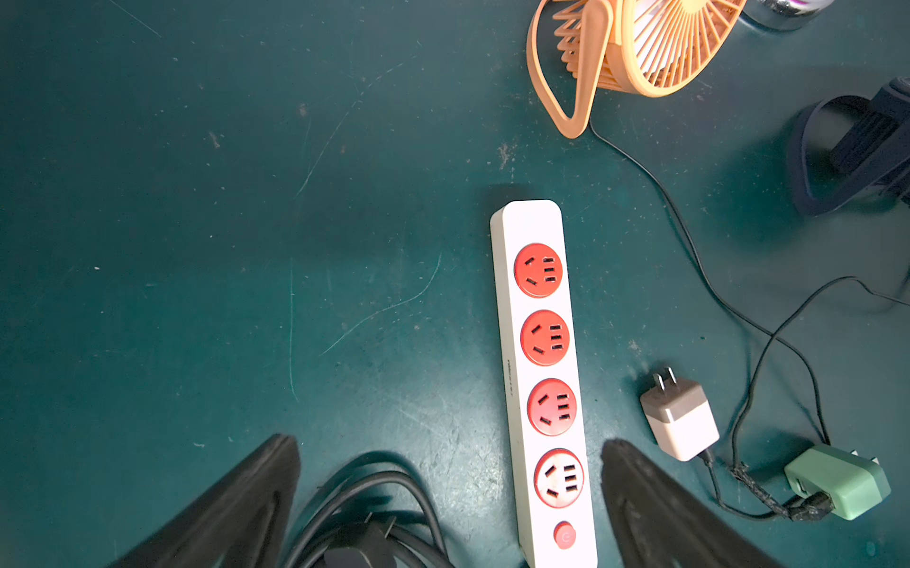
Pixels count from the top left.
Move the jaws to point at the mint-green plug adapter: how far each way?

31.2 cm to the right, 16.8 cm down

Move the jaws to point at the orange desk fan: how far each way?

12.4 cm to the right, 11.4 cm up

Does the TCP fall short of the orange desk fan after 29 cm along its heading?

No

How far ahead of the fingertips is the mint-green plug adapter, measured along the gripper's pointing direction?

About 10.6 cm

